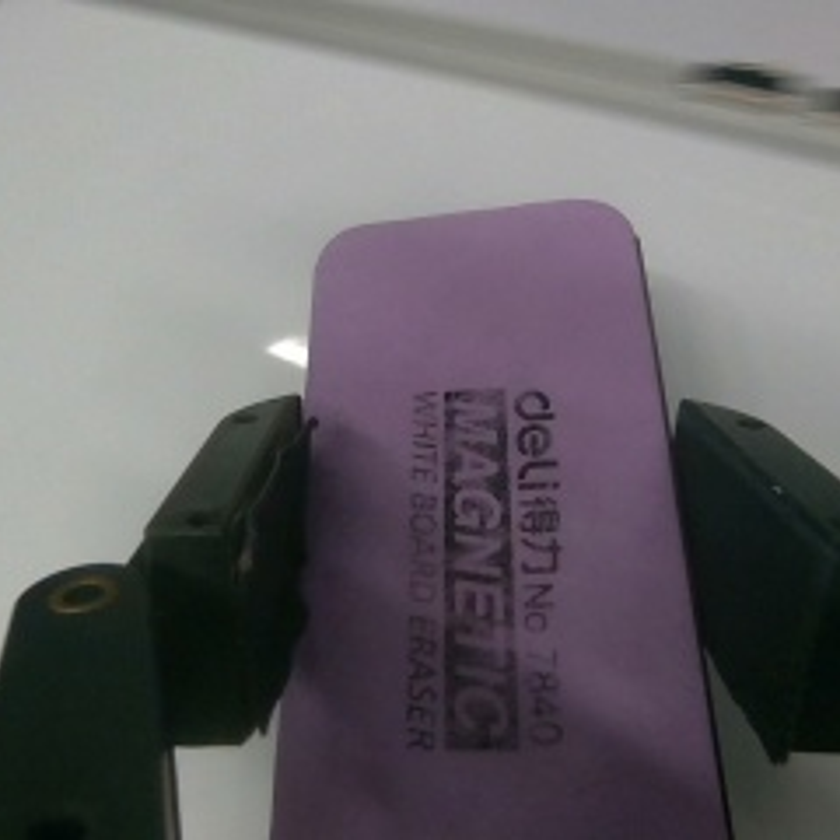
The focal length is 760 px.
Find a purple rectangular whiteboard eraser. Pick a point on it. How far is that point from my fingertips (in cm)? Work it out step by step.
Where the fingertips would meet: at (472, 464), depth: about 11.2 cm
Purple rectangular whiteboard eraser: at (498, 712), depth: about 7.8 cm
Ahead = object depth - fingertip depth = 7.8 - 11.2 = -3.4 cm
Right of the fingertips: about 0.0 cm
Down from the fingertips: about 2.4 cm
Distance = sqrt(ahead^2 + right^2 + down^2) = sqrt((-3.4)^2 + 0.0^2 + 2.4^2) = 4.2 cm
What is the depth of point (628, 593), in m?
0.081
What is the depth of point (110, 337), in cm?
15.9
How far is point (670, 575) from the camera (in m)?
0.081
